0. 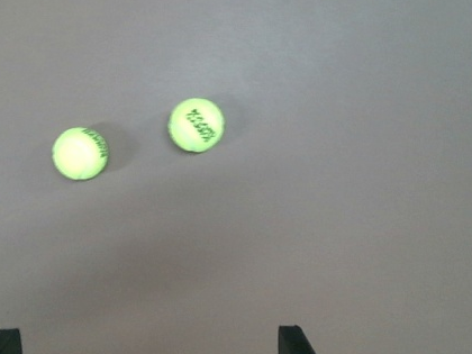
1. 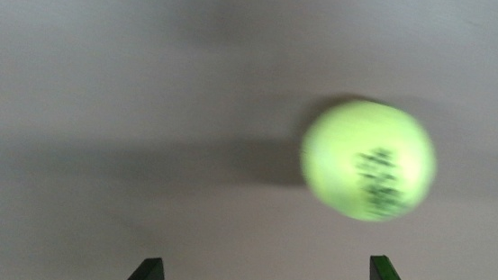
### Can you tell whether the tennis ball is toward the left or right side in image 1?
right

